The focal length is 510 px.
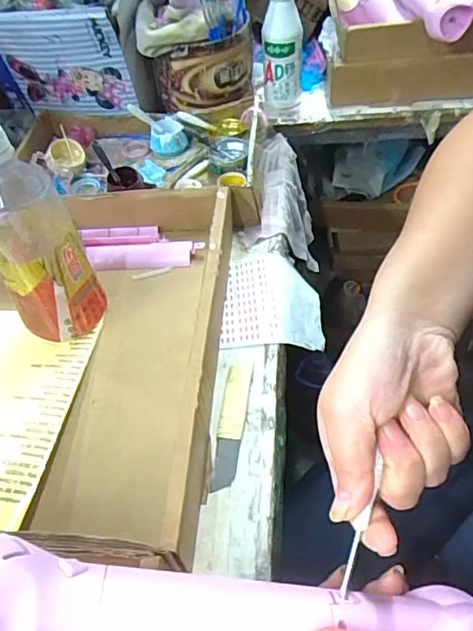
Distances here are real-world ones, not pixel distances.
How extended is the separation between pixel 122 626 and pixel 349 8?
2.548 feet

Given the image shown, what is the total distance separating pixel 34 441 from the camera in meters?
0.38

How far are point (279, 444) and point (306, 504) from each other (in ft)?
1.02

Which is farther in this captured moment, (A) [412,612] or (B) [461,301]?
(B) [461,301]

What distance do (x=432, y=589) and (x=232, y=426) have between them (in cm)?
16.7

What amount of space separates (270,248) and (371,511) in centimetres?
30.2

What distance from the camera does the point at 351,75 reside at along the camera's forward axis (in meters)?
0.65

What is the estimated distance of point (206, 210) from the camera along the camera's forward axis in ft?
1.71

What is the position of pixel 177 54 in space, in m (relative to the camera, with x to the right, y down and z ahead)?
(-0.069, -0.304, 0.586)

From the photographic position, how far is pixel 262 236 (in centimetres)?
52.8

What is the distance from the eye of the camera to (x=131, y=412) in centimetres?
40.2

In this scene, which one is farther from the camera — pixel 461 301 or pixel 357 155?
pixel 357 155

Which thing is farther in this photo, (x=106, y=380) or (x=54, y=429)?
(x=106, y=380)

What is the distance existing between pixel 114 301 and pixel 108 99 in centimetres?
29.6

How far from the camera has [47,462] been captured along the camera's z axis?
0.37m

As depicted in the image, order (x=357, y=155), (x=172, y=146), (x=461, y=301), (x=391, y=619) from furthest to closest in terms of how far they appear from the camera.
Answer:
(x=357, y=155), (x=172, y=146), (x=461, y=301), (x=391, y=619)

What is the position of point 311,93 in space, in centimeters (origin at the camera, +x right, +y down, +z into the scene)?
(10.6, -31.4, 71.3)

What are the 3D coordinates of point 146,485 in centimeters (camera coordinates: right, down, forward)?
(-6.3, 11.8, 35.5)

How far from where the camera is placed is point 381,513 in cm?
27.4

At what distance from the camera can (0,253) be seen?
0.39m

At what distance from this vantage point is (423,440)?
26.3cm

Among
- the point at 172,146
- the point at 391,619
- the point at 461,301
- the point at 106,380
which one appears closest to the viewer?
the point at 391,619

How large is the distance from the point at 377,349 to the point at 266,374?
16.4 cm
